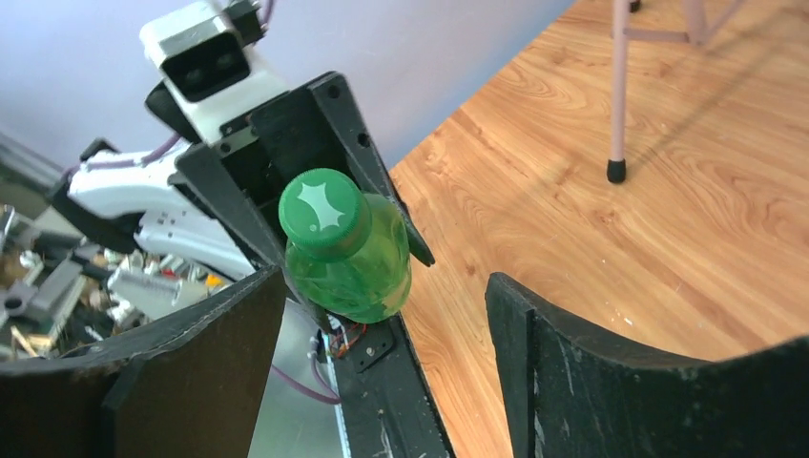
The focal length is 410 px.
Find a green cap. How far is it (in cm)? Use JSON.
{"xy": [321, 202], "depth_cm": 14.0}
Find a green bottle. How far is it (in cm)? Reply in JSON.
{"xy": [341, 223], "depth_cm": 13.8}
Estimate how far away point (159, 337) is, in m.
0.084
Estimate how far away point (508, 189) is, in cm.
57.1
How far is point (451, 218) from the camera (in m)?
0.613
